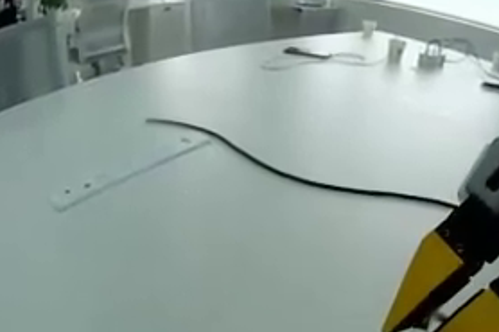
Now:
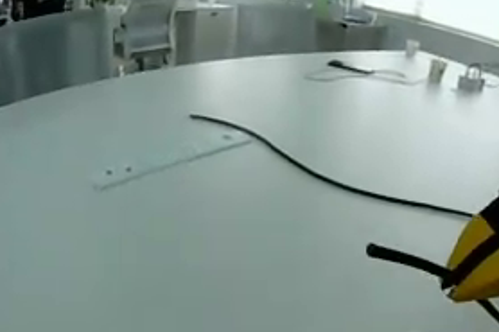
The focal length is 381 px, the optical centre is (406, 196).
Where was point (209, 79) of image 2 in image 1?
[166, 79]
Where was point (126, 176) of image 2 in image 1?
[87, 192]
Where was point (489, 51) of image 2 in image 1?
[448, 26]
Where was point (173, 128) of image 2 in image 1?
[133, 135]
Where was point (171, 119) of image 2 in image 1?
[130, 125]
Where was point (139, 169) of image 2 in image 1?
[99, 183]
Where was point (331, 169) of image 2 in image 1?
[293, 164]
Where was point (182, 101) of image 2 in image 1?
[140, 105]
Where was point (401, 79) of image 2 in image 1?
[359, 62]
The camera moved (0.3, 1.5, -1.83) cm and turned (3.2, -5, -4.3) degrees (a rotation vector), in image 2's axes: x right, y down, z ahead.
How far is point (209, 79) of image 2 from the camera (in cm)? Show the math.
In image 1: (166, 79)
Lens distortion: too large to triangulate
Depth ~ 92.8 cm
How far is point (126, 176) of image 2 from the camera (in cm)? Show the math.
In image 1: (87, 192)
Lens distortion: too large to triangulate
Depth ~ 45.5 cm
